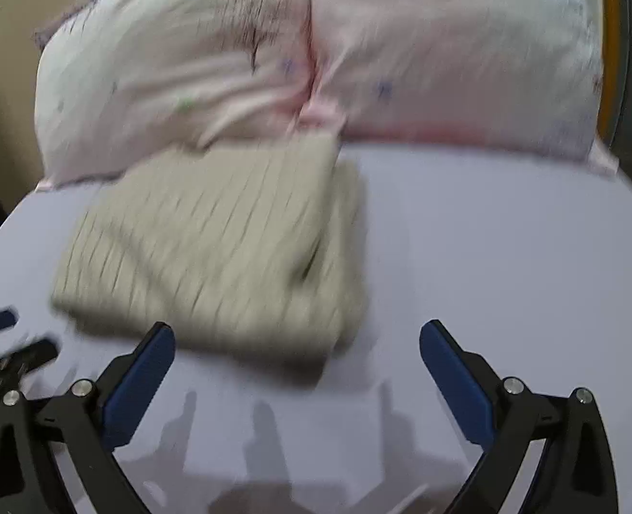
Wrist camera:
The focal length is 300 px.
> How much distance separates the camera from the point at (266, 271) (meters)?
roughly 0.146m
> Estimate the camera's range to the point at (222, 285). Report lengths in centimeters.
roughly 14.6cm
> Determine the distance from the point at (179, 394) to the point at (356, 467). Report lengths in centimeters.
roughly 11.4cm
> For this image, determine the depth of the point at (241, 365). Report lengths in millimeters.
roughly 172mm
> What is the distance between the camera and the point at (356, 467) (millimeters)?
roughly 129mm
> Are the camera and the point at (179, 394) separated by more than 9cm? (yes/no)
yes
